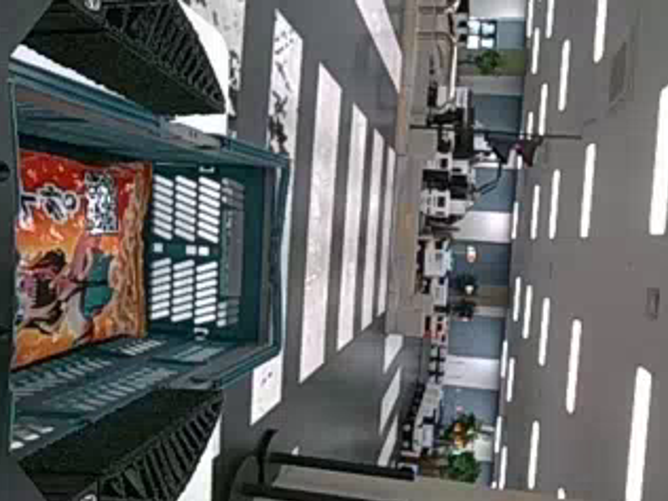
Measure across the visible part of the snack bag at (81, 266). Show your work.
Actual size ≈ 14.4 cm
Endpoints: (79, 345), (84, 165)
Size in the image = √((84 - 79)² + (345 - 165)²) = 180 px
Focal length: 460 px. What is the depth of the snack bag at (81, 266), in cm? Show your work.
Distance from the camera = focal length · actual size / size in the image = 460 · 14.4 / 180 = 36.8 cm
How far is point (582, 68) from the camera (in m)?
7.056
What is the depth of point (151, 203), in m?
0.479
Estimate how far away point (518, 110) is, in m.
14.701
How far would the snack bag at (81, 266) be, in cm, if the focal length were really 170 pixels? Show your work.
Distance from the camera = focal length · actual size / size in the image = 170 · 14.4 / 180 = 13.6 cm
